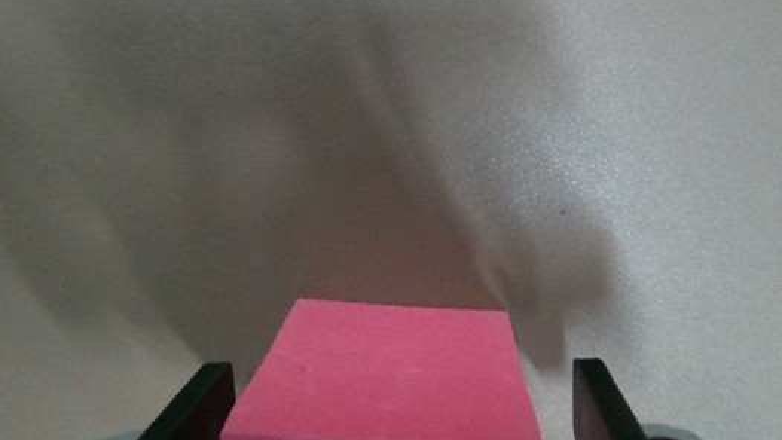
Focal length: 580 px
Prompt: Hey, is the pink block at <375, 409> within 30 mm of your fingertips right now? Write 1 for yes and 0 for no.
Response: 0

